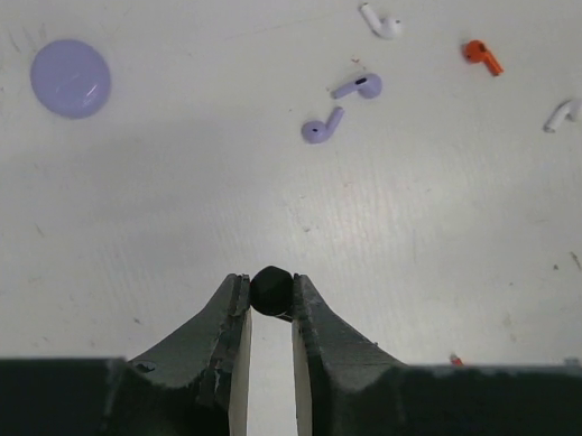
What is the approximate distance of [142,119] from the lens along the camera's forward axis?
0.30 metres

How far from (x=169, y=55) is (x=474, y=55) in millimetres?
208

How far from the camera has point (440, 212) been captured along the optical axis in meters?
0.32

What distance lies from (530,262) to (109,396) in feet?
1.15

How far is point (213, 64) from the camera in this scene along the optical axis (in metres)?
0.30

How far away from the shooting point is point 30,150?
0.951 feet

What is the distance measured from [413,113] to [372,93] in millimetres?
33

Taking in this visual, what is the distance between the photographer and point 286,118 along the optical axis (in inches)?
11.99

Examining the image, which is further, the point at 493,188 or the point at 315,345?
the point at 493,188

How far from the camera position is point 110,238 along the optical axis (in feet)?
0.97

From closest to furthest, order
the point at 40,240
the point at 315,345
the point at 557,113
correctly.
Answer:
the point at 315,345, the point at 40,240, the point at 557,113

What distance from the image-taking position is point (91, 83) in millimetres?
276

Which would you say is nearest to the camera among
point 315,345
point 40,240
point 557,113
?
point 315,345

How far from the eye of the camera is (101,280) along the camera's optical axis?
29.8 cm

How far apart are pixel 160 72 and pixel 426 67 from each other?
183 millimetres

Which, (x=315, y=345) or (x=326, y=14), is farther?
(x=326, y=14)

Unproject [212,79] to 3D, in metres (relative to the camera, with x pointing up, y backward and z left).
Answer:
(0.094, -0.299, 0.054)

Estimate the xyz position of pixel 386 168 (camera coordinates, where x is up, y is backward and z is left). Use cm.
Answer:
(3.4, -31.2, -6.7)

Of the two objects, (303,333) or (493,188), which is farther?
(493,188)

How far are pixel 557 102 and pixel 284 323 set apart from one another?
251 mm

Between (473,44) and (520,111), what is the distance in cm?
6.0

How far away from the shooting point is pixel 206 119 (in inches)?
11.80

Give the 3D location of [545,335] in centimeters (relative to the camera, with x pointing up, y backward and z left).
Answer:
(-8.7, -32.9, -18.9)
